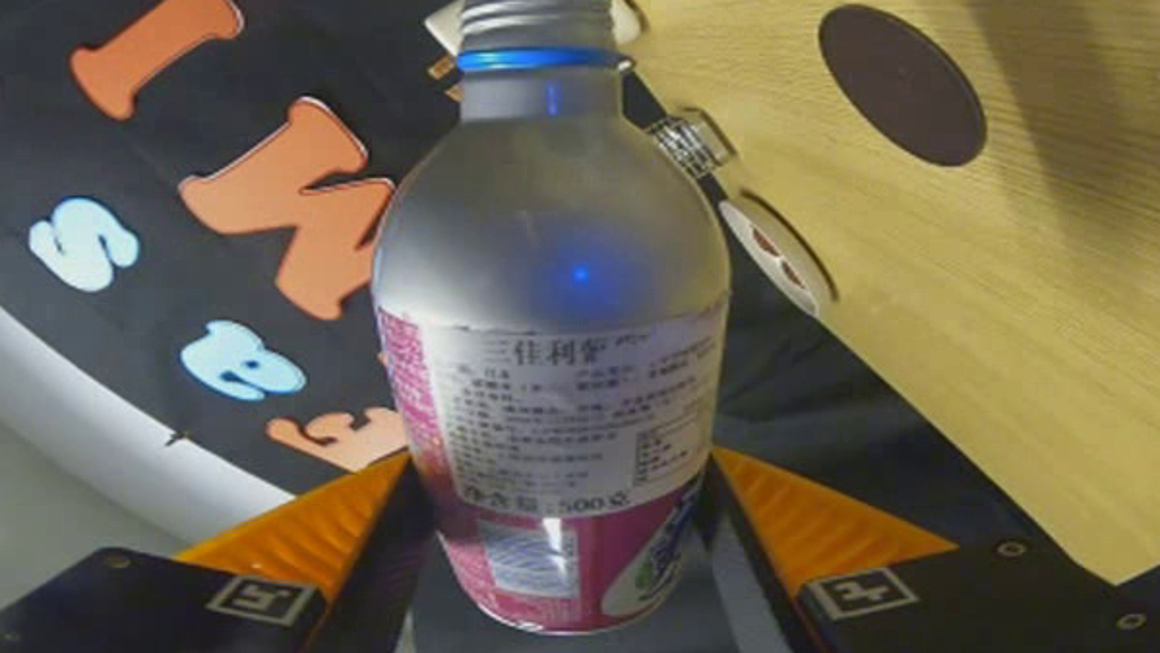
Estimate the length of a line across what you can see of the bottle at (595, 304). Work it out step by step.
Actual span ≈ 5.7 cm
Edges: (374, 304), (727, 304)
Apparent span = 727 - 374 = 353 px
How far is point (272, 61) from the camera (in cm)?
65.9
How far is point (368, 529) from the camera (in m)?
0.104
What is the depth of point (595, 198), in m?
0.093
